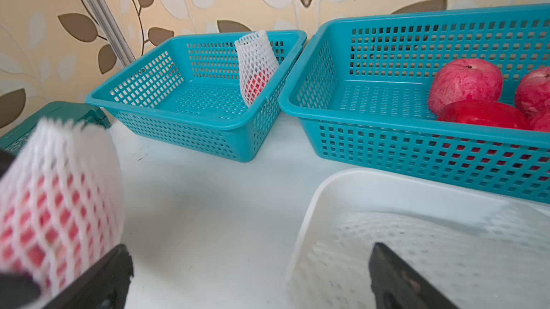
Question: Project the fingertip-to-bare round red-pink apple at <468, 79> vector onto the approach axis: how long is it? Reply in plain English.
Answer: The bare round red-pink apple at <468, 79> lies ahead of the gripper tips, along the gripper axis, by 22.3 cm.

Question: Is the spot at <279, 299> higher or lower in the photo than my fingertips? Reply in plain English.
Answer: The spot at <279, 299> is lower in the photo.

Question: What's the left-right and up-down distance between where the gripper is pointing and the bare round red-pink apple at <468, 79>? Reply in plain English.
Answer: Aligning the claw with the bare round red-pink apple at <468, 79> in the end effector's frame takes 27.1 cm to the right and 0.3 cm up.

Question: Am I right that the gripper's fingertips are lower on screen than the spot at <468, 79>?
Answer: Yes.

